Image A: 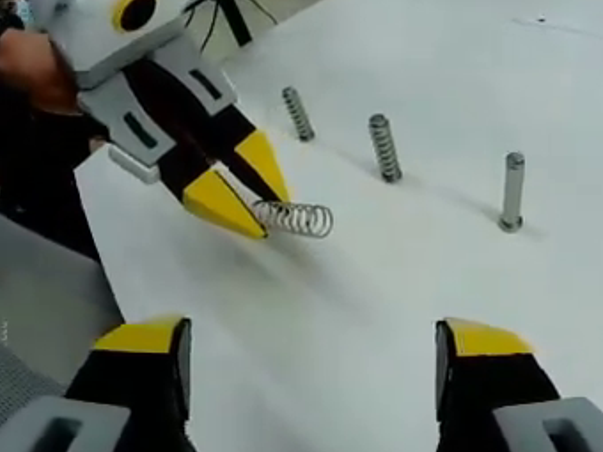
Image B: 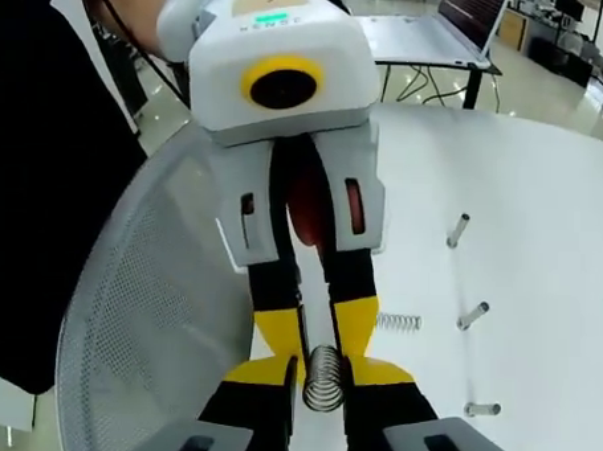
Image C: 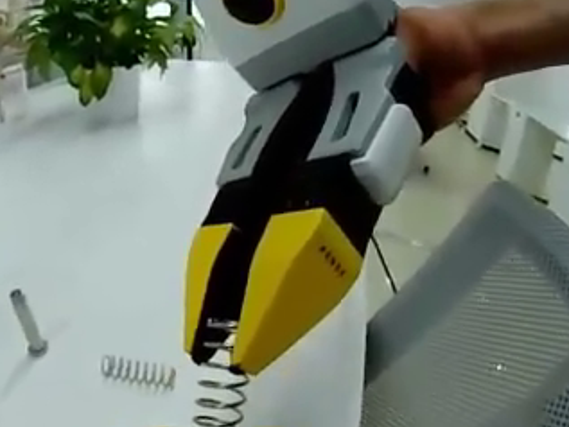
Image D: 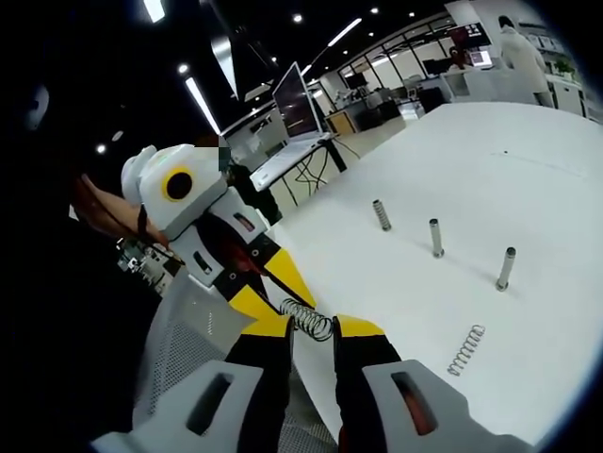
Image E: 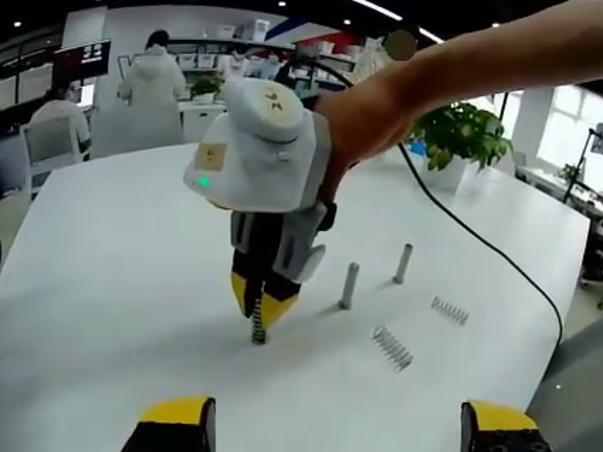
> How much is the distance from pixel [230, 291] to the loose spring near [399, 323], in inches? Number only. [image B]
9.1
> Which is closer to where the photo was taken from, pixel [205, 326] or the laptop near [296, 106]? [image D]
pixel [205, 326]
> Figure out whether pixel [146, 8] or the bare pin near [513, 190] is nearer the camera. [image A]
pixel [146, 8]
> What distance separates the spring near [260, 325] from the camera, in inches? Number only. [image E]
10.7
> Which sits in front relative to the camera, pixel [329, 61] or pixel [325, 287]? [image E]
pixel [325, 287]
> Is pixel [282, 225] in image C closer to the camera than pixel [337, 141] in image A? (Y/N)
Y
